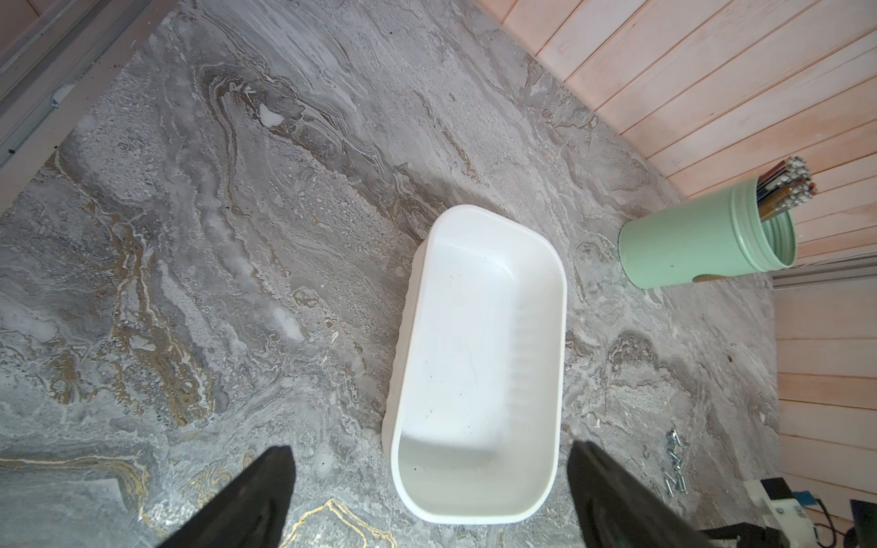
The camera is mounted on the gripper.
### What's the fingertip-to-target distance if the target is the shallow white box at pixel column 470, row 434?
Approximately 23.9 cm.

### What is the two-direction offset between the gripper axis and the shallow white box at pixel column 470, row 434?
Right: 4.0 cm; down: 18.3 cm.

